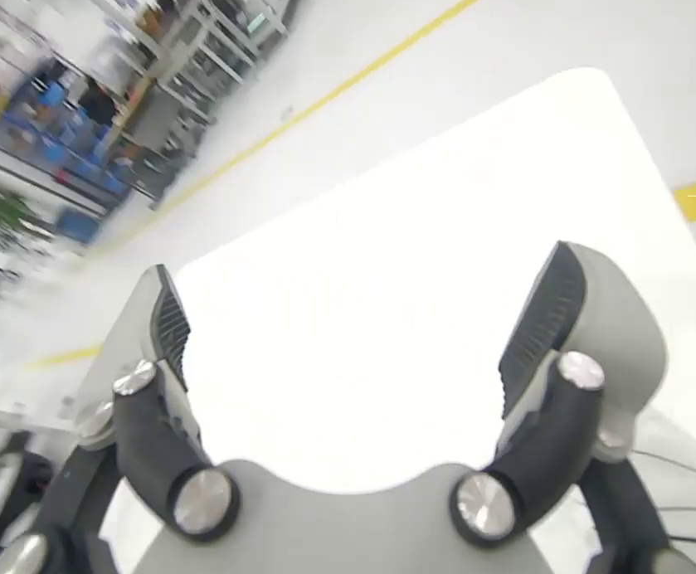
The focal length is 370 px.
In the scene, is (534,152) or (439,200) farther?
(439,200)

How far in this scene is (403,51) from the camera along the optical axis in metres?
1.918

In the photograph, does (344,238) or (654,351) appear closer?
(654,351)

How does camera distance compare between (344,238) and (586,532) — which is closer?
(586,532)

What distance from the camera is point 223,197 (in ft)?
9.087

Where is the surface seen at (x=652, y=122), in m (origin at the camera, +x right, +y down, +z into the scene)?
(0.828, -0.452, 0.954)

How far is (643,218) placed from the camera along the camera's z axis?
318 millimetres

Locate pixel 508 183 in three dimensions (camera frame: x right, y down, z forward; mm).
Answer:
(189, -124, 419)

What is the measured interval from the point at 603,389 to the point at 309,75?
307.9cm

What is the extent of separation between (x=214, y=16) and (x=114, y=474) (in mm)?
4234

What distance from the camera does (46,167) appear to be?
4.006m

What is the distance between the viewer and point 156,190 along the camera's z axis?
371.4cm

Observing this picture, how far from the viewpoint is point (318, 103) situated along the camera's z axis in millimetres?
2342

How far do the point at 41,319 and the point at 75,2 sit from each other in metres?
3.589

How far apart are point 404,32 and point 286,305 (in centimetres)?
209.6

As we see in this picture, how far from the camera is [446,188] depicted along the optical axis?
0.481 meters

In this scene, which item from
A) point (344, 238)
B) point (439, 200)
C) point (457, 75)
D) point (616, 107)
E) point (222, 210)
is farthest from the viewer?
point (222, 210)

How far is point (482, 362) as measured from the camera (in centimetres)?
36.7

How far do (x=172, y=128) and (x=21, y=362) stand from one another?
3.054 meters

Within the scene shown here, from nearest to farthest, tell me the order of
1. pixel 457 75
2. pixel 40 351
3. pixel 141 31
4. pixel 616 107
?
pixel 616 107 → pixel 457 75 → pixel 141 31 → pixel 40 351

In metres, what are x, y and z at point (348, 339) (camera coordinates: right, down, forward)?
(0.001, 0.063, 0.493)

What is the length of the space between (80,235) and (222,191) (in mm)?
3036

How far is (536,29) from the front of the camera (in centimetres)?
134.6
